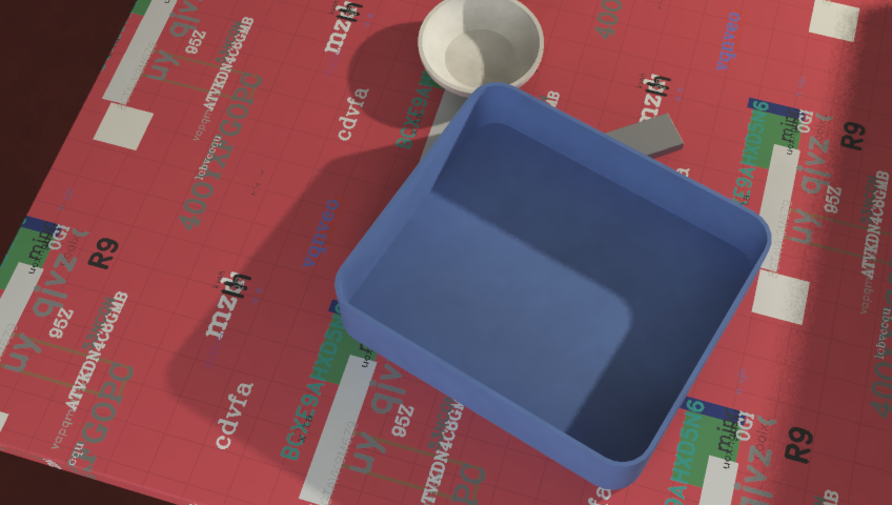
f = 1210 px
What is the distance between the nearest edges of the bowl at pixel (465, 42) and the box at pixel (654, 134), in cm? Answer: 9.1
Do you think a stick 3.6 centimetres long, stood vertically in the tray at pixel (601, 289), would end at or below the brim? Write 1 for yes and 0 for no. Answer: 1
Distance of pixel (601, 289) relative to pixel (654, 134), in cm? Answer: 17.5
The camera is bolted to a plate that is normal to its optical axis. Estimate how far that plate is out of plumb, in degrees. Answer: 64
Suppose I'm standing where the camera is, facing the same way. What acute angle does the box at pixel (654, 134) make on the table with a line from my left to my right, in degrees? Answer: 20
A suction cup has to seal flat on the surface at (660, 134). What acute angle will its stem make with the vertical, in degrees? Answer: 0
